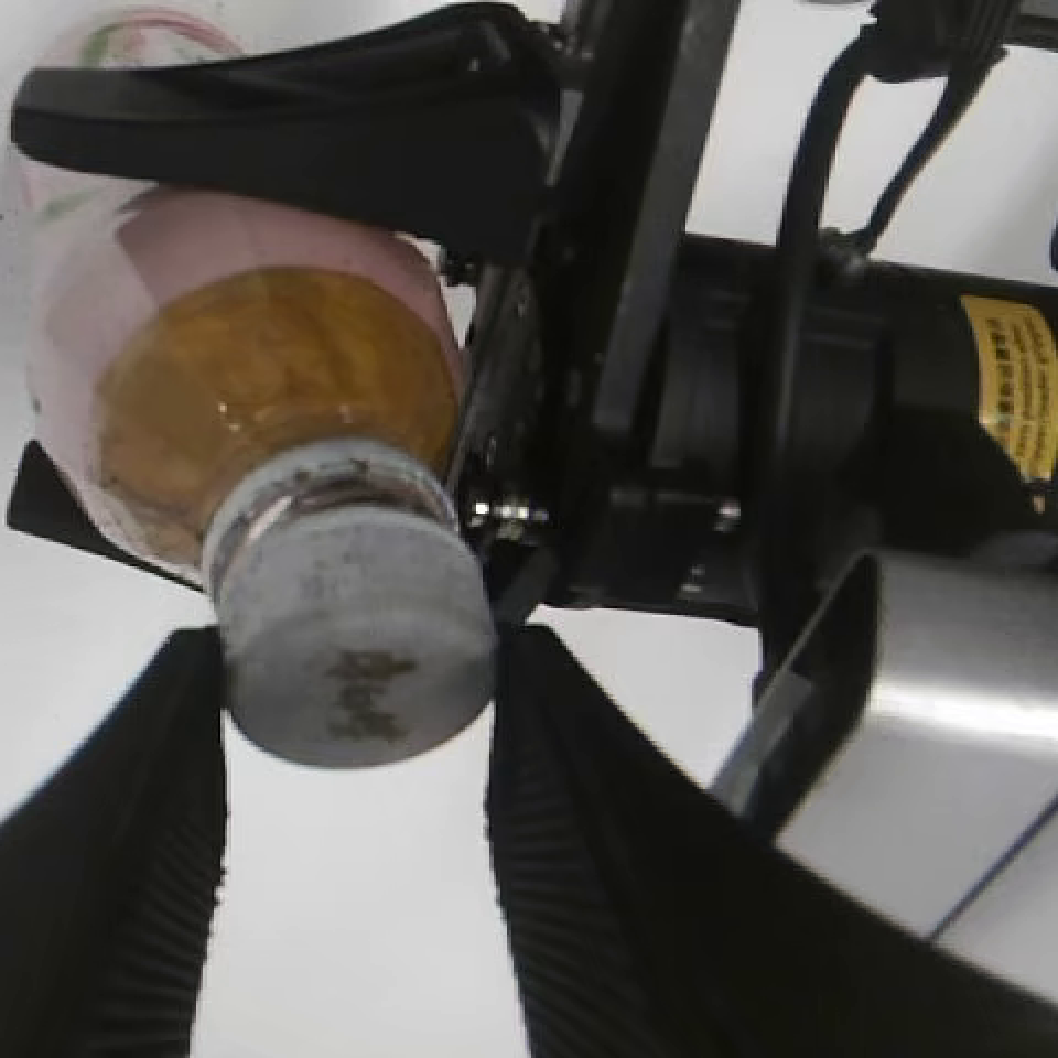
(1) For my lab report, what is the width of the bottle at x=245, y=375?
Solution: 5.3 cm.
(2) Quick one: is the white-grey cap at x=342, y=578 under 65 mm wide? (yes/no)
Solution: Yes.
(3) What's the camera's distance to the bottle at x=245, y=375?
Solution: 13.5 cm.
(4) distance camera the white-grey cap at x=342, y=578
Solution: 10.6 cm.
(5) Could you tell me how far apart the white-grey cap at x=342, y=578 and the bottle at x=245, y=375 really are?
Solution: 3.9 cm.
